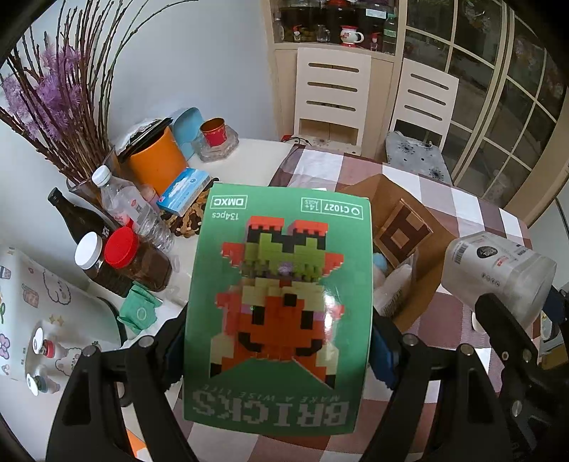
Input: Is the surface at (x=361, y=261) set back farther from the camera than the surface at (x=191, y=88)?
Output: nope
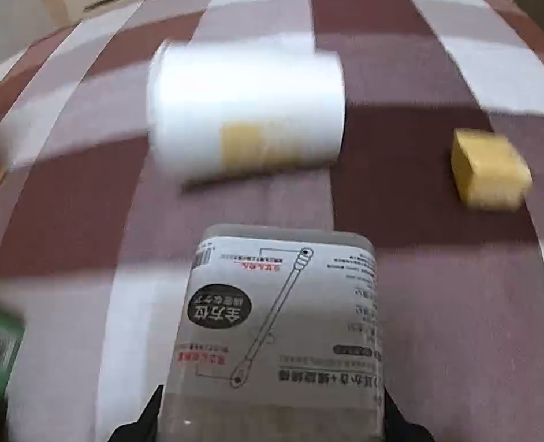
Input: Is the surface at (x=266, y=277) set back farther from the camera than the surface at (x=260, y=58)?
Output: nope
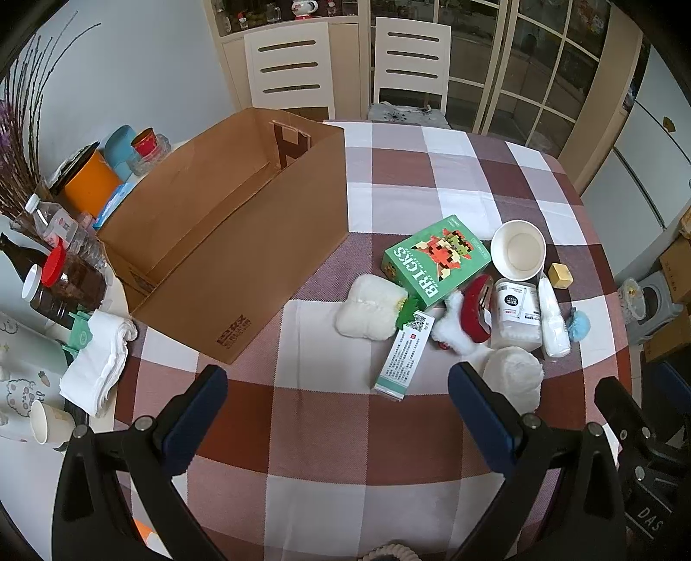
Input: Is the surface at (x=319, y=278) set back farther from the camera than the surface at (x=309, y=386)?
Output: yep
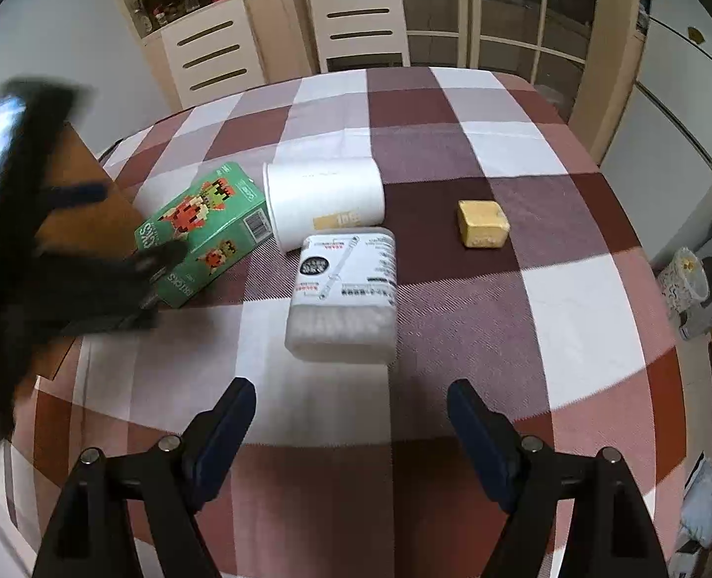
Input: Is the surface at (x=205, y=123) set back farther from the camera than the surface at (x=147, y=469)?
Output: yep
